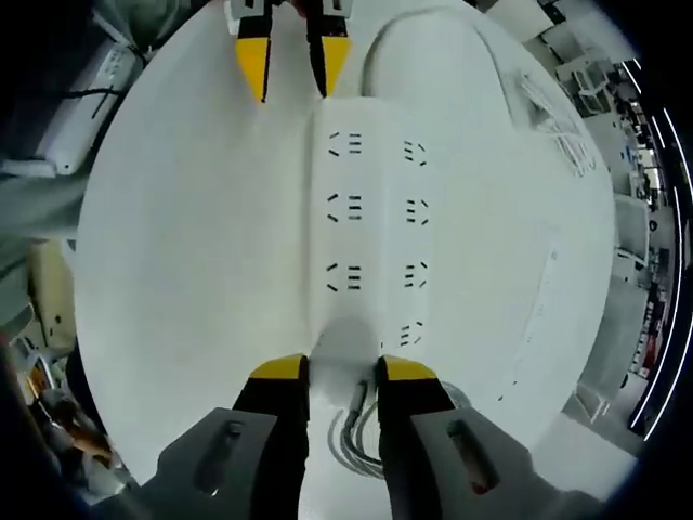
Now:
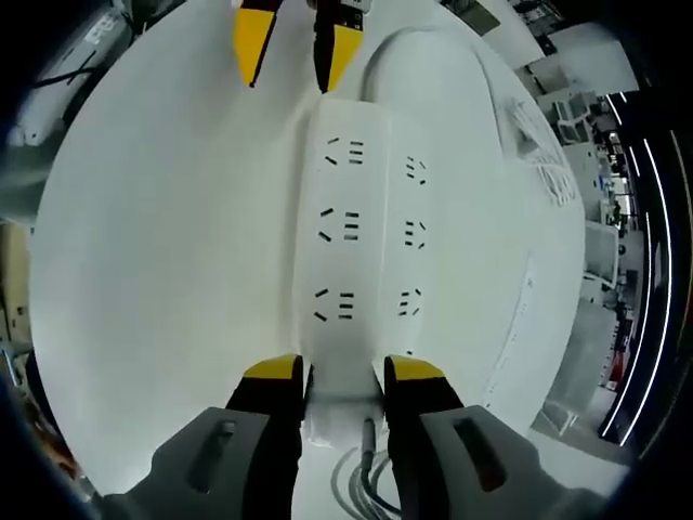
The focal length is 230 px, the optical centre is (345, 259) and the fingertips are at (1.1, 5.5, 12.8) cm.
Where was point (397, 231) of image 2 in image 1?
[399, 209]
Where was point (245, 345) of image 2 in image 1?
[264, 326]
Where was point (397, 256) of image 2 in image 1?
[400, 232]
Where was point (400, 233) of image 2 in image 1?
[401, 211]
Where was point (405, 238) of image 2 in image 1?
[407, 216]
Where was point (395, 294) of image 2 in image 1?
[400, 266]
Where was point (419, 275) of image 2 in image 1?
[424, 249]
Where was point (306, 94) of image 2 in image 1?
[313, 96]
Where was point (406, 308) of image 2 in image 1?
[412, 280]
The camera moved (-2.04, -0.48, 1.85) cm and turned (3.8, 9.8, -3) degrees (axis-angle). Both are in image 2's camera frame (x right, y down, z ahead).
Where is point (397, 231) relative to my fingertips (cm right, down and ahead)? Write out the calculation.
Same point in image 1: (399, 209)
Lens distortion: small
Corrected for the turn = (399, 209) rotated by (-3.8, -9.8, 3) degrees = (360, 228)
Parallax in x = 360 - 397 = -37 px
Pixels from centre = 360 - 345 = 15 px
Depth = (focal length * move right - pixels from centre * move ahead) / parallax = (230 * (-2.04) - 15 * 1.85) / (-37) = (-469.2 - 27.75) / (-37) = -496.95 / (-37) = 13.4 cm
Right of the camera = (x - centre x) * depth / focal length = (397 - 345) * 13.4 / 230 = 3.0 cm
Down from the camera = (y - centre y) * depth / focal length = (231 - 259) * 13.4 / 230 = -1.6 cm
From the fingertips = (right, down, depth) - fingertips = (3.0, -1.6, 13.4) - (1.1, 5.5, 12.8) = (1.9, -7.1, 0.6) cm
Between the fingers? no
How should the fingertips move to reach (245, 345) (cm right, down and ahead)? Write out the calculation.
Same point in image 1: (264, 326)
Lens distortion: too large to triangulate
Depth ~ 13.7 cm
Right of the camera ~ -6.8 cm
Down from the camera ~ 5.8 cm
From the fingertips = (right, down, depth) - fingertips = (-6.8, 5.8, 13.7) - (1.1, 5.5, 12.8) = (-7.9, 0.3, 0.9) cm
Between the fingers? no
